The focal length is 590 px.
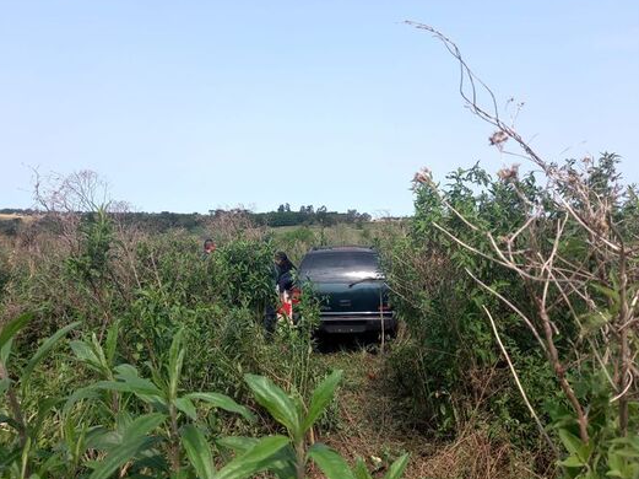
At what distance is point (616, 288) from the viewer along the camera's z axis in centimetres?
155

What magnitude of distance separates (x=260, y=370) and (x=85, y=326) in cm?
208

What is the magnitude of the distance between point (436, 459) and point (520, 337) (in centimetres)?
128

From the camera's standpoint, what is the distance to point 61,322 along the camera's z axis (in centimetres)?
715

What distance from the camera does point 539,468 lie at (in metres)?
4.55

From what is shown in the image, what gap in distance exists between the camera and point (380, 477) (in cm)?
499

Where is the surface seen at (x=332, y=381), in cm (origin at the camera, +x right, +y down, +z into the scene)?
(3, 37, 154)

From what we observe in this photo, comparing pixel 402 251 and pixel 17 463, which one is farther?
pixel 402 251

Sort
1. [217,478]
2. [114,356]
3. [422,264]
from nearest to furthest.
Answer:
[217,478]
[114,356]
[422,264]

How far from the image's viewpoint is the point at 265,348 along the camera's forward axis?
5951mm

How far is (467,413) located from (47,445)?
10.9 ft

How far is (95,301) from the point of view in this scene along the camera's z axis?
248 inches

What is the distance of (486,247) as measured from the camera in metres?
4.90

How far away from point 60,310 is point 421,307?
4390 millimetres

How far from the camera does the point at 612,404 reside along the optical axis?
1.79 m

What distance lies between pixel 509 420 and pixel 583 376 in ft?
9.73

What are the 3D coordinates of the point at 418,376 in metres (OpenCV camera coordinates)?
(0.98, 1.35, 5.86)

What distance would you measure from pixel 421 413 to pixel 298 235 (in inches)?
613

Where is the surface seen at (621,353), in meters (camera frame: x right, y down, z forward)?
(0.80, 0.30, 1.59)

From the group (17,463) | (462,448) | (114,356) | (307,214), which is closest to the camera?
(17,463)

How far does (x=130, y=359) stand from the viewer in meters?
5.43

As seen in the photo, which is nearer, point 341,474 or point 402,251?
point 341,474
